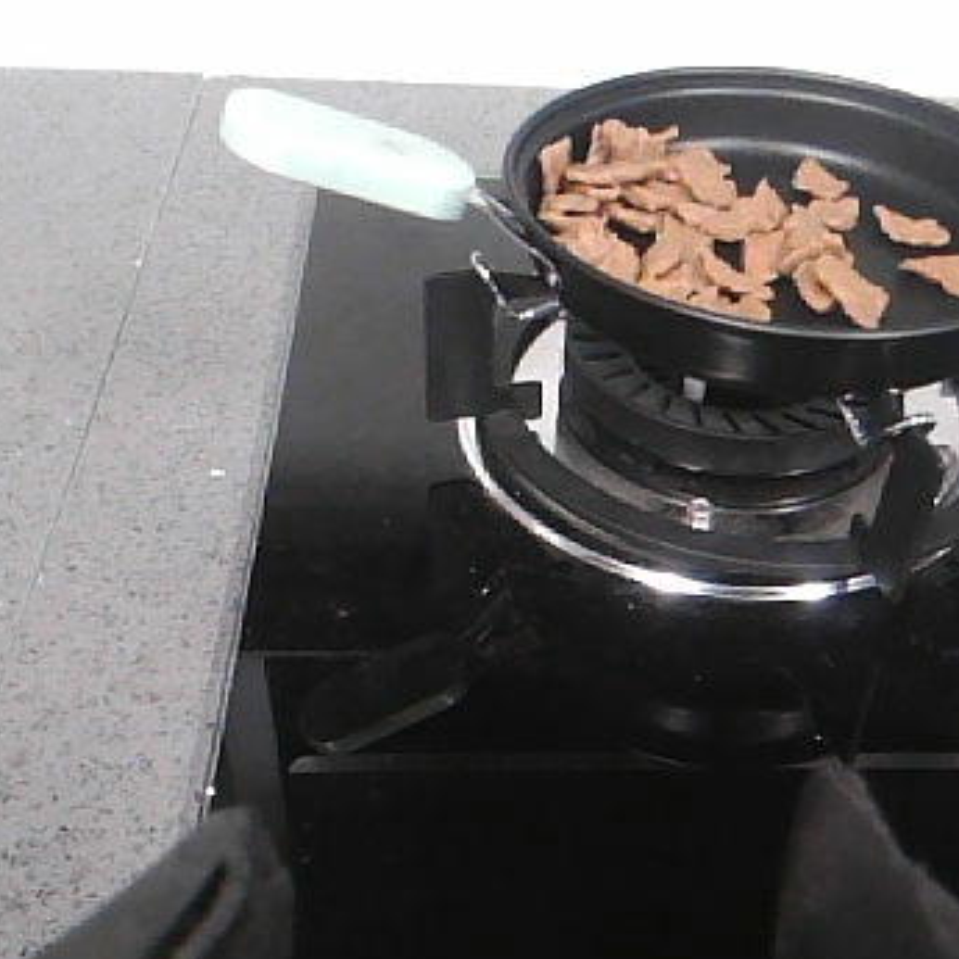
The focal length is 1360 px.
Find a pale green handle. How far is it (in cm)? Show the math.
Location: (290, 137)
Edge pixels: (224, 116), (471, 192)
Size in pixels = sqrt((471 - 224)^2 + (192 - 116)^2) = 258 px
Physical size ≈ 6.3 cm
Distance = focal length * physical size / size in pixels = 1360 * 6.3 / 258 = 33.2 cm
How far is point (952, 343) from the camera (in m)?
0.342
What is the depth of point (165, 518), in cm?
41.0
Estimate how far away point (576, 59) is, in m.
0.650
